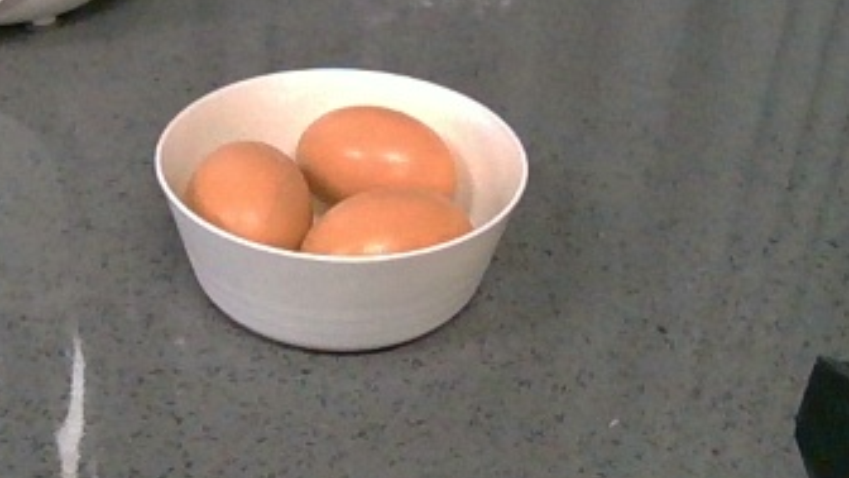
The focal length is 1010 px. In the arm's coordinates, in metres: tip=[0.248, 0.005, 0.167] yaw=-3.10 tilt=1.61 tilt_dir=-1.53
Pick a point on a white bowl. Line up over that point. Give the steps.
White bowl: at (307, 302)
Where the gripper would land: below the image
Offset right in the image ≈ -0.006 m
Offset up in the image ≈ 0.160 m
Image right, in the arm's axes = (cos(yaw), sin(yaw)) = (cos(-3.10), sin(-3.10)) = (-0.999, -0.042)
Image up, in the arm's axes = (-sin(yaw), cos(yaw)) = (0.042, -0.999)
Move = offset right * image right + offset up * image up = -0.006 * (-0.999, -0.042) + 0.160 * (0.042, -0.999) = (0.013, -0.160) m
Goal = tip + move = (0.248, 0.005) + (0.013, -0.160) = (0.261, -0.155) m
Distance to move = sqrt(0.013^2 + (-0.160)^2) = 0.161 m
Lined up before the move (within 0.02 m)? 0.161 >= 0.02, so no
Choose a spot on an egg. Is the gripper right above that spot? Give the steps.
Egg: at (246, 188)
Where the gripper would land: below the image
Offset right in the image ≈ -0.025 m
Offset up in the image ≈ 0.197 m
Image right, in the arm's axes = (cos(yaw), sin(yaw)) = (cos(-3.10), sin(-3.10)) = (-0.999, -0.042)
Image up, in the arm's axes = (-sin(yaw), cos(yaw)) = (0.042, -0.999)
Move = offset right * image right + offset up * image up = -0.025 * (-0.999, -0.042) + 0.197 * (0.042, -0.999) = (0.033, -0.196) m
Goal = tip + move = (0.248, 0.005) + (0.033, -0.196) = (0.281, -0.191) m
Distance to move = sqrt(0.033^2 + (-0.196)^2) = 0.199 m
Lined up (within 0.02 m)? 0.199 >= 0.02, so no
